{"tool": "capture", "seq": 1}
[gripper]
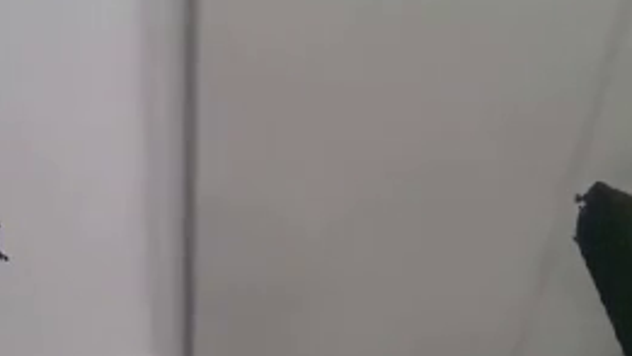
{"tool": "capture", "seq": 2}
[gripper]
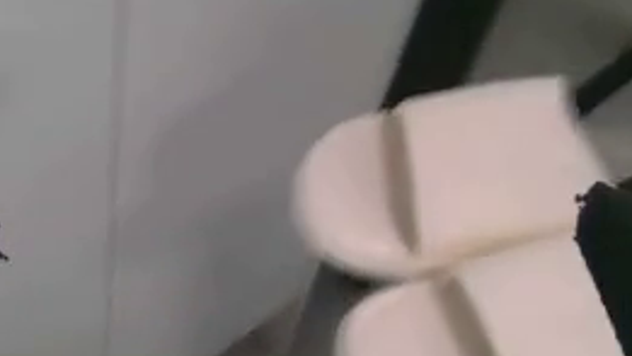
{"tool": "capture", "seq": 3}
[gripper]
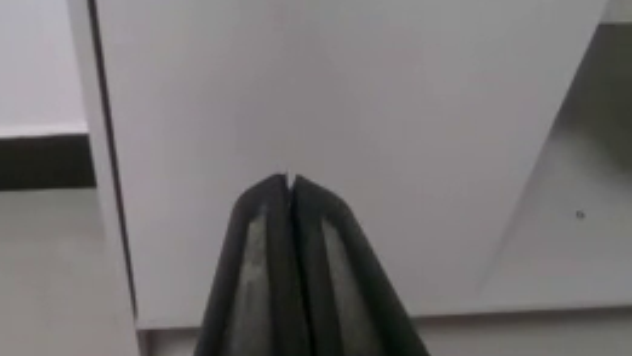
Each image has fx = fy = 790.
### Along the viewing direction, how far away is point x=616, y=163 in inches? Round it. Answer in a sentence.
Point x=616, y=163 is at a depth of 29 inches.

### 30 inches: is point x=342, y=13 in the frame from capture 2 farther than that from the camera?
nope

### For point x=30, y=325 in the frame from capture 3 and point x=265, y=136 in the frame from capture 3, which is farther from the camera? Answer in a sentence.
Looking at point x=30, y=325 in the frame from capture 3 and point x=265, y=136 in the frame from capture 3, the one further back is point x=30, y=325 in the frame from capture 3.

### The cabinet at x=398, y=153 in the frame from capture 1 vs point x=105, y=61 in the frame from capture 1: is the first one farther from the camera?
nope

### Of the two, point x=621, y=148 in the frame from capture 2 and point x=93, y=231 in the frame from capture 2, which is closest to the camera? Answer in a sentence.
In the comparison between point x=621, y=148 in the frame from capture 2 and point x=93, y=231 in the frame from capture 2, the closer to the camera is point x=93, y=231 in the frame from capture 2.

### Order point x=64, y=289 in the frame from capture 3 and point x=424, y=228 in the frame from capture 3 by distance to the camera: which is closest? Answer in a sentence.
Between point x=64, y=289 in the frame from capture 3 and point x=424, y=228 in the frame from capture 3, the one that comes first in depth is point x=424, y=228 in the frame from capture 3.

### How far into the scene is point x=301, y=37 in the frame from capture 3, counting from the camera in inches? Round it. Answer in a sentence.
Point x=301, y=37 in the frame from capture 3 appears at a camera distance of 16 inches.

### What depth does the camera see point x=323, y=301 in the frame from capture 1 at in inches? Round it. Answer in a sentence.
Relative to the camera, point x=323, y=301 in the frame from capture 1 sits at a depth of 22 inches.

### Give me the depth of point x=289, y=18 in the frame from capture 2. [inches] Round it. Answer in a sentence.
Point x=289, y=18 in the frame from capture 2 appears at a camera distance of 20 inches.

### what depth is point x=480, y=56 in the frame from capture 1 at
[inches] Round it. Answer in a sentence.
Point x=480, y=56 in the frame from capture 1 lies at roughly 20 inches from the camera.

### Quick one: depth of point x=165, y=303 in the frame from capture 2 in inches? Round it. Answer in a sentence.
The camera is separated from point x=165, y=303 in the frame from capture 2 by 22 inches.

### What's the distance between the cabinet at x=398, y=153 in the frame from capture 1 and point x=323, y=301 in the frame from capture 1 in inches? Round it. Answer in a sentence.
Point x=323, y=301 in the frame from capture 1 lies at a distance from the cabinet at x=398, y=153 in the frame from capture 1 of about 5 inches.

